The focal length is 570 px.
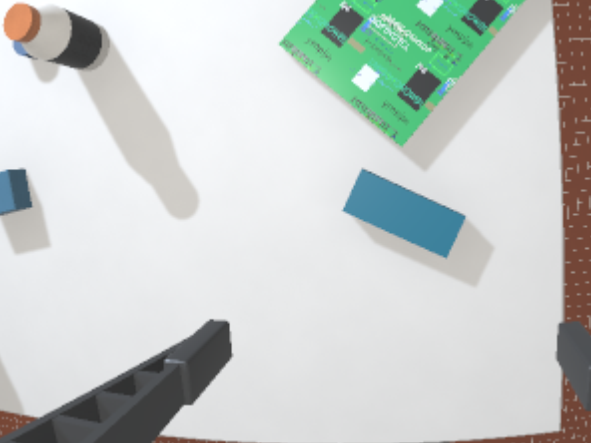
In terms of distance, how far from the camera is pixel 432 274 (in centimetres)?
47.4

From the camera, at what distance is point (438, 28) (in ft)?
1.420

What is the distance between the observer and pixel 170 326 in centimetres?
52.4

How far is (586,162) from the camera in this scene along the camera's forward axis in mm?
1170

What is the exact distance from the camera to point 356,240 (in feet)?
1.583

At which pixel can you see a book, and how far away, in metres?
(414, 10), 0.435 metres

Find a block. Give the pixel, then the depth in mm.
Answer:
[404,212], 449 mm

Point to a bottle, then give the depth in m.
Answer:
(56, 34), 0.424 m

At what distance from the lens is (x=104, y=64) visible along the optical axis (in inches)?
20.05

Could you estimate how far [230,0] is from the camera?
1.575 feet

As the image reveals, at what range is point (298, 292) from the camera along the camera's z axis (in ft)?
1.632
